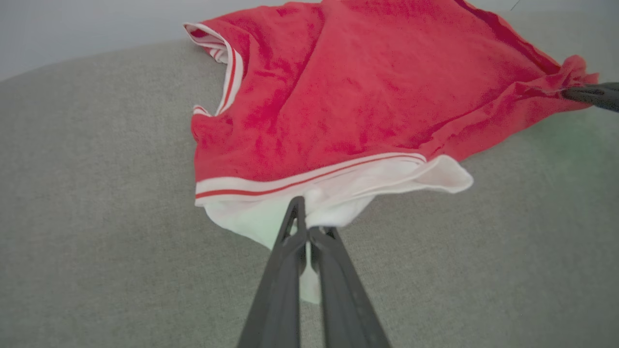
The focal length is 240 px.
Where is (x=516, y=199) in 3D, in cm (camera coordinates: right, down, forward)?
(21.6, 3.5, 23.8)

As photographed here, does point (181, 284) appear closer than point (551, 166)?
Yes

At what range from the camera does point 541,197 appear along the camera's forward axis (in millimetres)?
241

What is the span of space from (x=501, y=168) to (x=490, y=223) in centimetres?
6.8

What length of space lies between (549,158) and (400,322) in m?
0.257

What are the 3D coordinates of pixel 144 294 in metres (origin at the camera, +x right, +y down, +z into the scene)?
(-0.137, 0.108, 0.191)

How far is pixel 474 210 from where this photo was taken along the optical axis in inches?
9.04

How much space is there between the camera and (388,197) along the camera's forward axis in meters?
0.231

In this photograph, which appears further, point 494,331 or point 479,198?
point 479,198

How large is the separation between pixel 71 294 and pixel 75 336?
34mm

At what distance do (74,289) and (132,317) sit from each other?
0.062 m

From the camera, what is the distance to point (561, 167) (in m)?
0.259

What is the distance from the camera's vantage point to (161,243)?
0.662 feet

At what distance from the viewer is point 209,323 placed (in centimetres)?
18.4

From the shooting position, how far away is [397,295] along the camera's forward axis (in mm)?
196

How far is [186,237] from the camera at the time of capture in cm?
20.5

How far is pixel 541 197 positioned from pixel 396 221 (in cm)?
16.7

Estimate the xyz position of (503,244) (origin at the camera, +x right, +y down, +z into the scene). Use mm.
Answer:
(185, 75, 218)

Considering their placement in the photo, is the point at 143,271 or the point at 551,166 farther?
the point at 551,166

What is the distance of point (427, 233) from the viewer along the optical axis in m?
0.219

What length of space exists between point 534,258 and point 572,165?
0.140 metres
